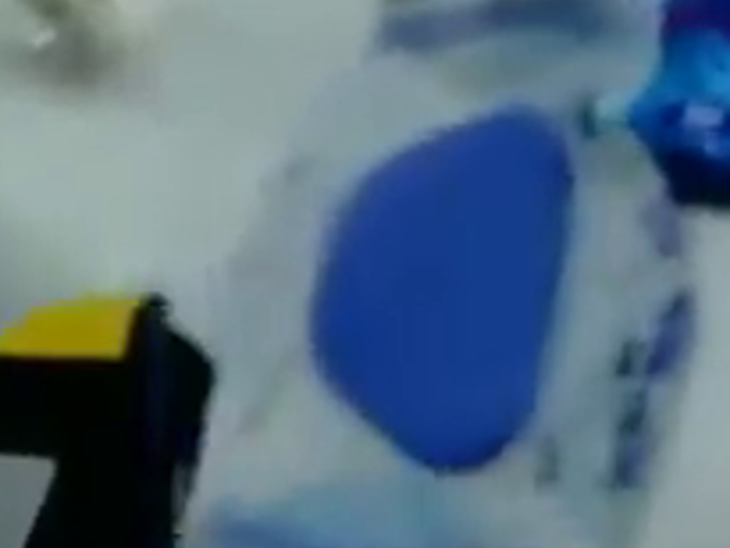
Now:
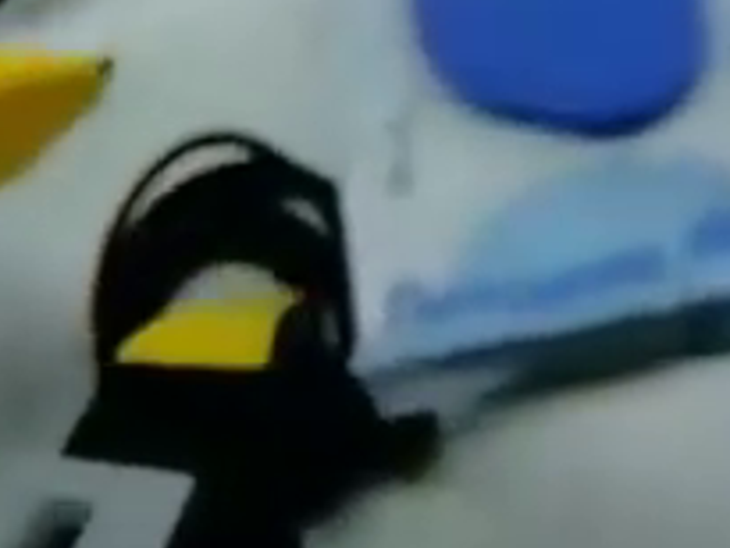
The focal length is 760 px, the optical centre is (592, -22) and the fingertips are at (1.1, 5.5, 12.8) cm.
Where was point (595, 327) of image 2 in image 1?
out of view
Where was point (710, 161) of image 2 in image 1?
[479, 527]
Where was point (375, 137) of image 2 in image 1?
[253, 367]
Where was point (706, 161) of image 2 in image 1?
[477, 525]
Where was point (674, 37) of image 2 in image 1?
[502, 405]
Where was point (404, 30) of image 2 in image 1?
[304, 289]
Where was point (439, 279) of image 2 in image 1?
[251, 512]
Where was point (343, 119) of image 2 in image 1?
[236, 336]
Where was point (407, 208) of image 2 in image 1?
[251, 444]
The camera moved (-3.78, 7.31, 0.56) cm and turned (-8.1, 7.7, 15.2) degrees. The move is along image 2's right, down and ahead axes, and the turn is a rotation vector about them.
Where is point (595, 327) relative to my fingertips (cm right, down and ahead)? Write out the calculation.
In image 1: out of view, so can't triangulate
Depth by eye ~ 12.2 cm
Right of the camera ~ 0.1 cm
Down from the camera ~ 6.1 cm
From the fingertips = (right, down, depth) - fingertips = (0.1, 6.1, 12.2) - (1.1, 5.5, 12.8) = (-1.0, 0.6, -0.6) cm
Between the fingers? yes
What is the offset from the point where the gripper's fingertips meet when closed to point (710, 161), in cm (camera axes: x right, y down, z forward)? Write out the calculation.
In image 1: (479, 527)
Lens distortion: too large to triangulate
Depth by eye ~ 14.9 cm
Right of the camera = (x - centre x) * depth / focal length = (710 - 592) * 14.9 / 760 = 2.3 cm
Down from the camera = (y - centre y) * depth / focal length = (161 - (-22)) * 14.9 / 760 = 3.6 cm
From the fingertips = (right, down, depth) - fingertips = (2.3, 3.6, 14.9) - (1.1, 5.5, 12.8) = (1.2, -1.9, 2.1) cm
Between the fingers? no
